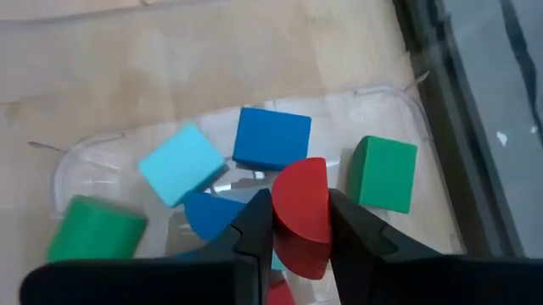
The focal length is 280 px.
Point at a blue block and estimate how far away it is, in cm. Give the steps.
Pixel: (272, 138)
Edges: (237, 135), (307, 147)
Span in pixels = sqrt((307 - 237)^2 + (147 - 135)^2) = 71 px
Actual span: about 3.7 cm
Depth = focal length * actual span / span in pixels = 280 * 3.7 / 71 = 14.6 cm
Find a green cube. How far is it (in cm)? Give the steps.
Pixel: (382, 168)
Edges: (375, 206), (388, 140)
Span in pixels = sqrt((388 - 375)^2 + (206 - 140)^2) = 67 px
Actual span: about 3.7 cm
Depth = focal length * actual span / span in pixels = 280 * 3.7 / 67 = 15.5 cm
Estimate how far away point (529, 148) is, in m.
0.165
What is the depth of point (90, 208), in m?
0.134
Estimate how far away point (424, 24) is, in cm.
17.5
